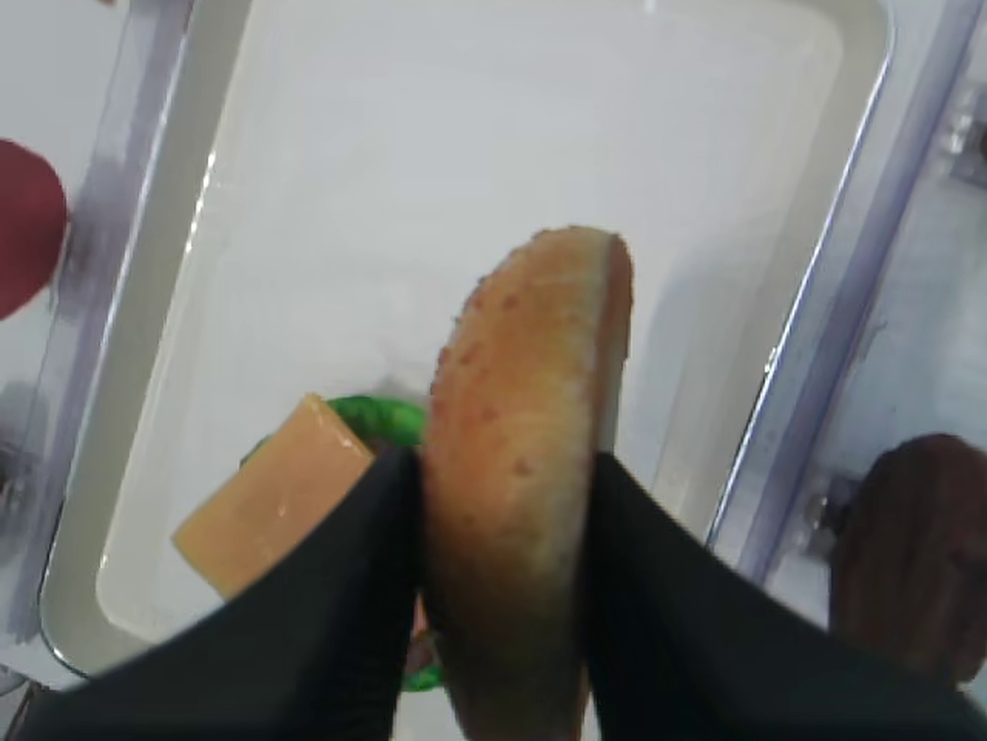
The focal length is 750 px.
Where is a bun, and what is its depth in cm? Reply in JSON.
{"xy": [526, 389], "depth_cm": 10.0}
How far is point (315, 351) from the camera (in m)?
0.322
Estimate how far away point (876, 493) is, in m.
0.255
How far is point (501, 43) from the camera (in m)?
0.301
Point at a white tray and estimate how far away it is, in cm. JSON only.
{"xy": [398, 139], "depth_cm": 31.0}
